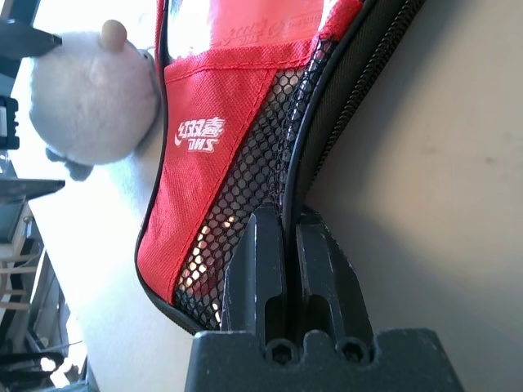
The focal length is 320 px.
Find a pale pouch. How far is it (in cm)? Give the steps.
Position in the image: (90, 90)
Opposite edges: (42, 138), (143, 54)
Span in pixels = √((143 - 42)² + (138 - 54)²) = 131 px
Physical span ≈ 8.5 cm
Depth = focal length · physical span / span in pixels = 320 · 8.5 / 131 = 20.8 cm
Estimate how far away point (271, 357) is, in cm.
6.1
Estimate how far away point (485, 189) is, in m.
0.089
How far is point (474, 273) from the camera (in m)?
0.087
